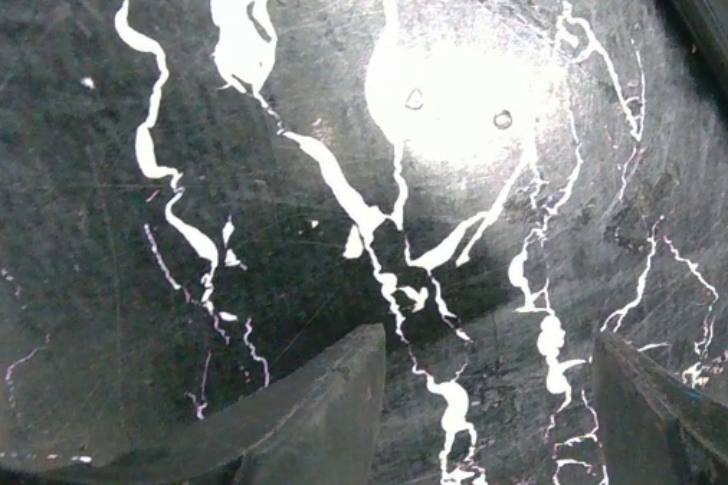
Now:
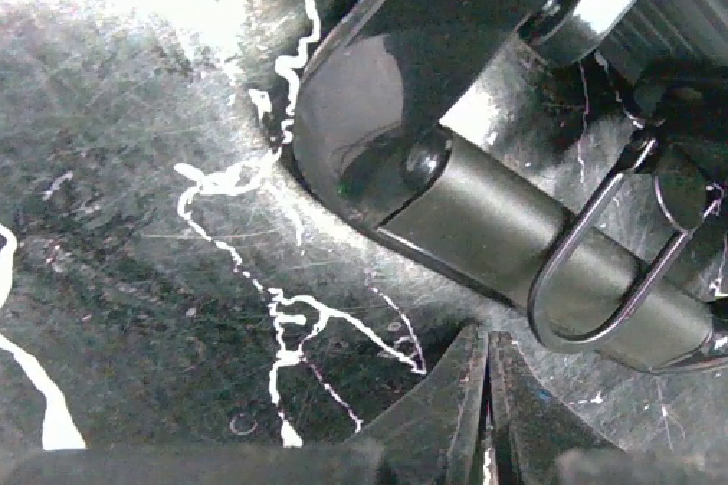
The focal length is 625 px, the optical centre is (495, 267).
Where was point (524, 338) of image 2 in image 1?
[714, 144]
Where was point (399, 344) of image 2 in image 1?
[630, 101]
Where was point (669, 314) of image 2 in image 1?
out of view
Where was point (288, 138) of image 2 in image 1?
out of view
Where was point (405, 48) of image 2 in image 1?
out of view
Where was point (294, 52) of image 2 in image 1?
out of view
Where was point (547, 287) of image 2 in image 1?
out of view
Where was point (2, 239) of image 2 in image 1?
out of view
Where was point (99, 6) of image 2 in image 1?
out of view
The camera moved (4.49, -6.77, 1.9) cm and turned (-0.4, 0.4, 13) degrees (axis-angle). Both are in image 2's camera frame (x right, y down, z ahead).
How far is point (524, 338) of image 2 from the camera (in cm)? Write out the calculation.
In image 1: (714, 144)
Lens distortion: small
Corrected for the turn = (714, 144) rotated by (0.4, -0.4, -13) degrees = (676, 94)
Shift in y = 94 - 338 = -244 px
Pixels from centre = 94 - 267 = -173 px
Depth = (focal length × move down - pixels from centre × move ahead) / shift = (625 × (-6.77) - (-173) × 1.9) / (-244) = (-4231.25 - (-328.7)) / (-244) = -3902.55 / (-244) = 16.0 cm
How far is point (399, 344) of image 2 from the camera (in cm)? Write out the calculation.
In image 1: (630, 101)
Lens distortion: small
Corrected for the turn = (630, 101) rotated by (0.4, -0.4, -13) degrees = (584, 71)
Shift in y = 71 - 344 = -273 px
Pixels from centre = 71 - 267 = -196 px
Depth = (focal length × move down - pixels from centre × move ahead) / shift = (625 × (-6.77) - (-196) × 1.9) / (-273) = (-4231.25 - (-372.4)) / (-273) = -3858.85 / (-273) = 14.1 cm
